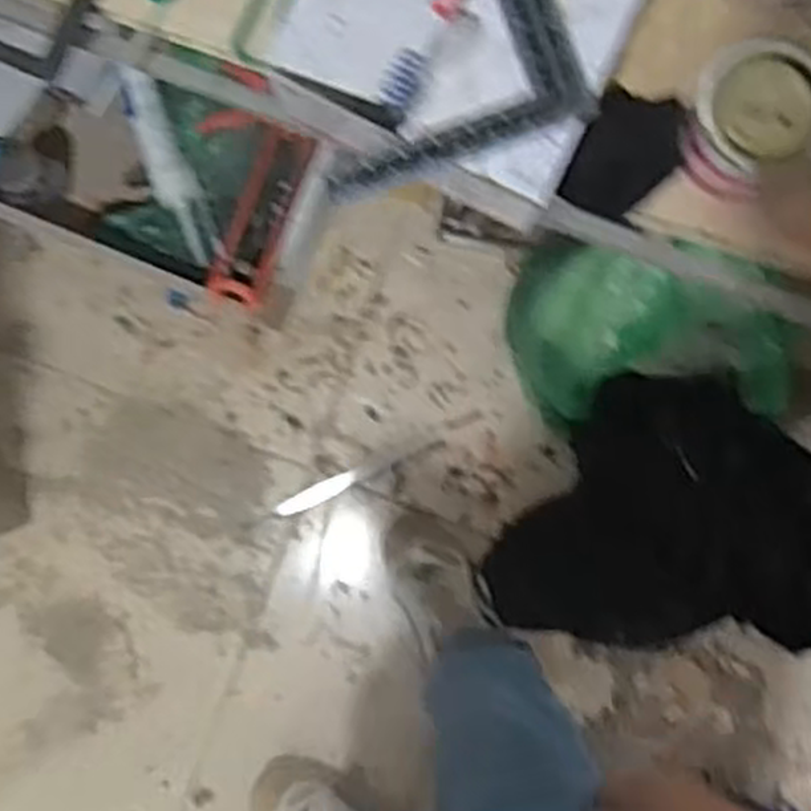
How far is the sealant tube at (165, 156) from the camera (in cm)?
136.9
